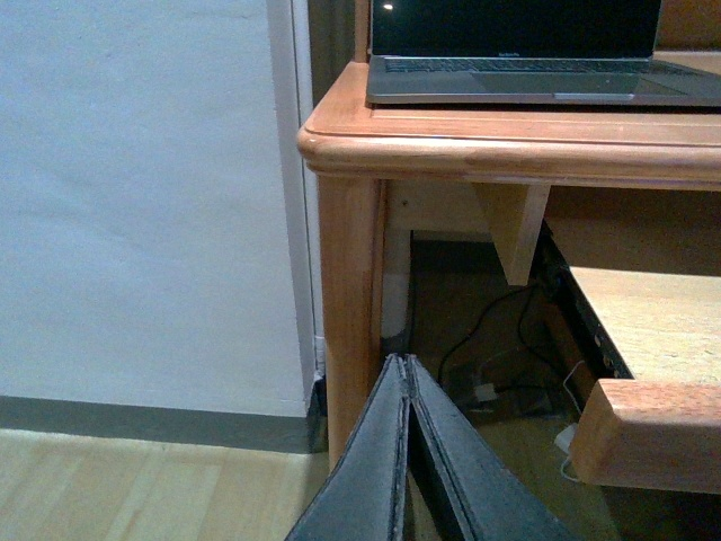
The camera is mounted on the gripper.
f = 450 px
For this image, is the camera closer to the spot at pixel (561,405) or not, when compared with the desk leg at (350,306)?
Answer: no
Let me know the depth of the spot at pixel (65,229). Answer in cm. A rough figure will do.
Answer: About 67cm from the camera.
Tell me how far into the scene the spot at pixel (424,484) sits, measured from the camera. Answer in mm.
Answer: 79mm, roughly.
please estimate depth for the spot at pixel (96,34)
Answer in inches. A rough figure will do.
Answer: Depth: 20in.
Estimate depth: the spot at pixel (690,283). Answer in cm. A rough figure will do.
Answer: 27cm, roughly.
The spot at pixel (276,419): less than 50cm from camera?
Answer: no
